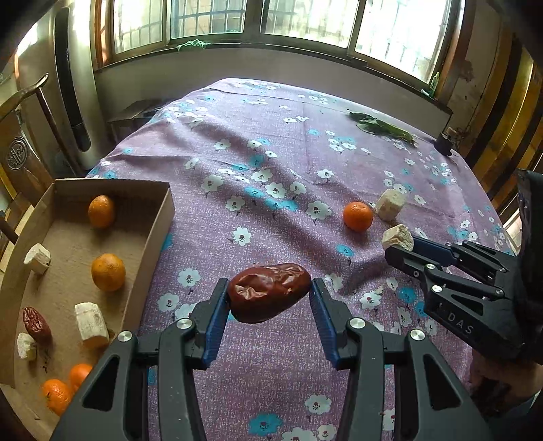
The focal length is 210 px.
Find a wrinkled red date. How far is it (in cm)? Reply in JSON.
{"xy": [269, 292], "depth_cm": 9.7}
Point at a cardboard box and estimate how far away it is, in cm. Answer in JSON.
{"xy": [154, 234], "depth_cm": 15.5}
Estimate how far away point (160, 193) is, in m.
0.184
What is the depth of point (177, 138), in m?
0.299
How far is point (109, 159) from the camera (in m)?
0.251
